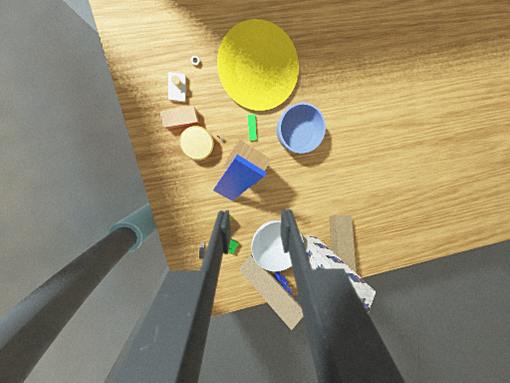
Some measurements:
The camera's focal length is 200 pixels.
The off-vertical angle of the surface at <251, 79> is 90°.
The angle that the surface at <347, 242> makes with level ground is 24°.
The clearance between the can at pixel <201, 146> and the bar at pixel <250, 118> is 3.8 inches.
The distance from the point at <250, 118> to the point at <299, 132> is 5.7 inches.
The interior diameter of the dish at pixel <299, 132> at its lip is 4.6 inches.
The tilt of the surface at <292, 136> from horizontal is 0°.
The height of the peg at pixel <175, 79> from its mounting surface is 0.9 inches.
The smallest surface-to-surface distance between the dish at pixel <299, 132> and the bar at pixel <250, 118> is 2.2 inches.
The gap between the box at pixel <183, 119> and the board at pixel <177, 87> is 0.7 inches.
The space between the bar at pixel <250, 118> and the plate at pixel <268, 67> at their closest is 0.4 inches.
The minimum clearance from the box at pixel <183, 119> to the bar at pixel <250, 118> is 5.2 inches.
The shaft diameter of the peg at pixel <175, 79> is 0.8 inches.
